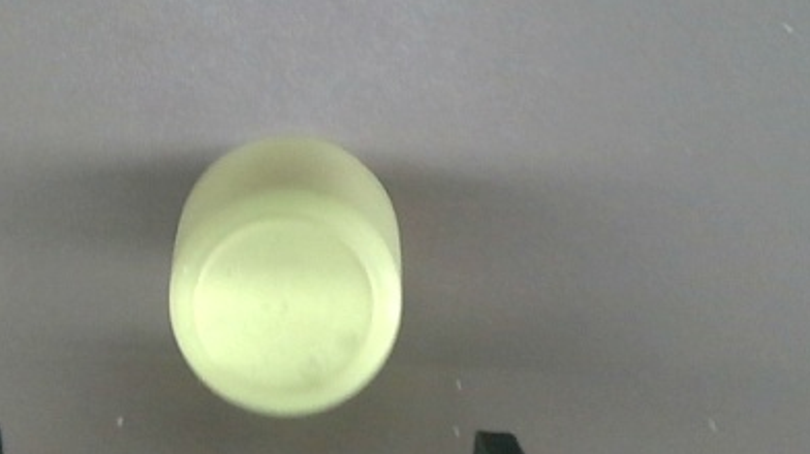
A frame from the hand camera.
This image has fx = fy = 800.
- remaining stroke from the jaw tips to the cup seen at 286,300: 2.8 centimeters.
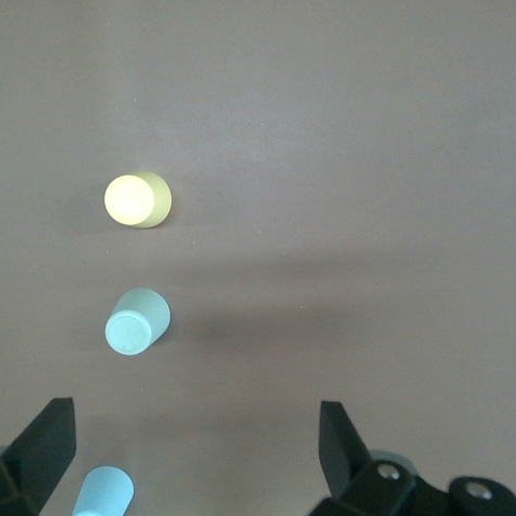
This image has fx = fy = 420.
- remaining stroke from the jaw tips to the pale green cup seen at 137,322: 32.4 centimeters.
